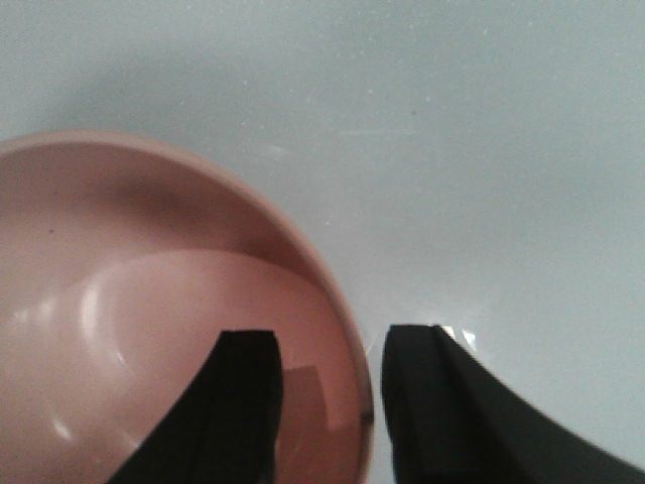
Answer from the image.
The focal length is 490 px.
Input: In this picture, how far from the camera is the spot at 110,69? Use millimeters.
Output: Close to 165 mm.
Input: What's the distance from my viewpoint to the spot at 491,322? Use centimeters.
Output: The camera is 16 cm from the spot at 491,322.
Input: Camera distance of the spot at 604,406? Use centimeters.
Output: Looks like 16 cm.
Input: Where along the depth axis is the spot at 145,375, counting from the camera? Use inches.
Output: Depth: 6 in.
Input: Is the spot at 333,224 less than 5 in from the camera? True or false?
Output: False
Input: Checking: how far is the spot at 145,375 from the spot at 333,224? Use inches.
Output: It comes to 3 in.
